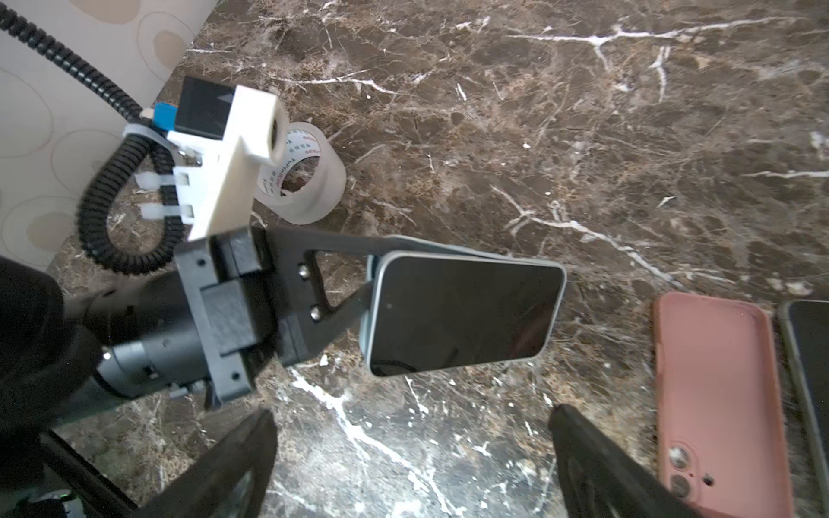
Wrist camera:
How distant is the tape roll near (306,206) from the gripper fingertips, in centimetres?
Roughly 26.6 centimetres
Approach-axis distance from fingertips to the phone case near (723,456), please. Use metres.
Roughly 0.067 metres
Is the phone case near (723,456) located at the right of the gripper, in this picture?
Yep
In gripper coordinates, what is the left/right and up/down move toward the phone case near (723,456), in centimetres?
22.5 centimetres right, 12.6 centimetres down
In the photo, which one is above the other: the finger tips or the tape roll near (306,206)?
The tape roll near (306,206)
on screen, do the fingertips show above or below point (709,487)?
Above
